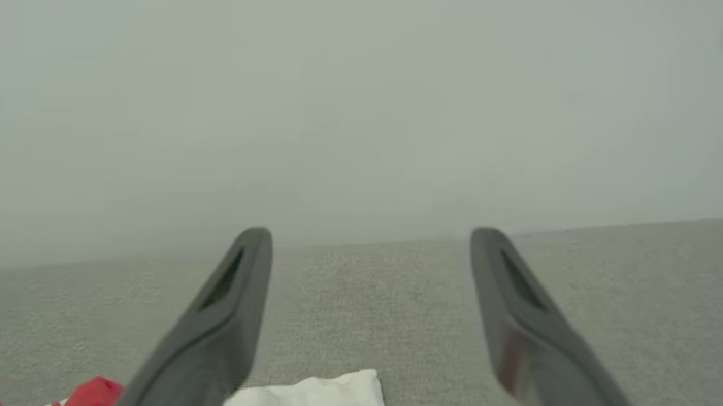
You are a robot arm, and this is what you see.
[INFO] pixel (48, 173) depth estimate (mm): 596
[INFO] distance from pixel (53, 42) to pixel (2, 178) (mm): 189
[INFO] dist pixel (215, 298) to pixel (395, 258) (mm): 316
[INFO] camera-to-pixel (395, 258) distance (mm): 400
